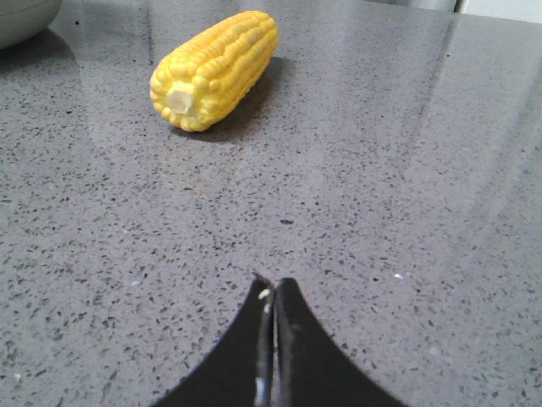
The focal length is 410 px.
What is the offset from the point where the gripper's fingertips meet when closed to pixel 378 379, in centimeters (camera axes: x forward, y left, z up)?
(2.5, -3.5, -3.1)

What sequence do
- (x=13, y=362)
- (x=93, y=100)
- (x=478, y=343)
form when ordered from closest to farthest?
(x=13, y=362), (x=478, y=343), (x=93, y=100)

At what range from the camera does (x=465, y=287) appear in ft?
0.587

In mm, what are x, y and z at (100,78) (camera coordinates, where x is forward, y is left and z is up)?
(312, 130, 87)

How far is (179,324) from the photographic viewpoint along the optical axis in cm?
15.2

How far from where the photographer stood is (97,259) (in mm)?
173

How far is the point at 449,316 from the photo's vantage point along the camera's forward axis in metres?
0.166

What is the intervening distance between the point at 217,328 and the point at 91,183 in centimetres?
10.9

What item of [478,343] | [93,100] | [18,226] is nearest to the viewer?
[478,343]

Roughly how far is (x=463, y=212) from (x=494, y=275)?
4.3 cm

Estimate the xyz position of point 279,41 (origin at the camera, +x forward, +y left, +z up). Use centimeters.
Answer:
(41.8, -0.5, 15.4)

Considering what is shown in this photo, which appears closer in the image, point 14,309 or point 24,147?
point 14,309

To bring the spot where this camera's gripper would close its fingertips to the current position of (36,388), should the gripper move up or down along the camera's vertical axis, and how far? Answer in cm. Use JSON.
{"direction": "down", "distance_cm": 2.9}

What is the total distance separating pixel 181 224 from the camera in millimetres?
194

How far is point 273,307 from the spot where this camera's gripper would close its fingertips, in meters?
0.020

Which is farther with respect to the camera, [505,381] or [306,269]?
[306,269]

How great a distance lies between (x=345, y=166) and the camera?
0.804 feet

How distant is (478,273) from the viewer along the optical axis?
18.6 cm

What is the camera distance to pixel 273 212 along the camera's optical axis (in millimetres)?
206

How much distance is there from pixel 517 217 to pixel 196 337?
0.176 m

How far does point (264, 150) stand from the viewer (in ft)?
0.826

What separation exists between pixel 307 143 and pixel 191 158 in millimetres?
74

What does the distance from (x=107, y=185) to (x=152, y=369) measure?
0.350 ft

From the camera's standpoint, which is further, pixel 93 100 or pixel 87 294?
pixel 93 100

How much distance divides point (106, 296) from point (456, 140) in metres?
0.237

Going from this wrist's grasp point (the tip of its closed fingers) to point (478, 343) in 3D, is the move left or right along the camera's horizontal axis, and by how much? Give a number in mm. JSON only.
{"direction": "right", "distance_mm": 76}

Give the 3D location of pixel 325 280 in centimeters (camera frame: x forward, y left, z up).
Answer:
(17.5, -2.2, -3.6)
